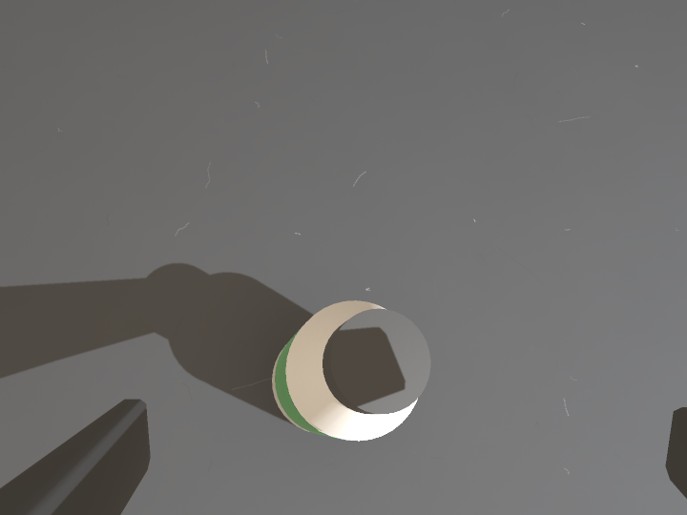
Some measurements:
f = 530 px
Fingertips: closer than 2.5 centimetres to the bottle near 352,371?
nope
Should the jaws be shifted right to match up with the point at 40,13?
nope
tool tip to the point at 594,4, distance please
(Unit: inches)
13.8 inches, roughly.
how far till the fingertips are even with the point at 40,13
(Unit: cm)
The point at 40,13: 18.3 centimetres.
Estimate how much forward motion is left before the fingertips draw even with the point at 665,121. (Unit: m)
Still 0.252 metres.
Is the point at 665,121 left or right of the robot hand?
Easy: right.
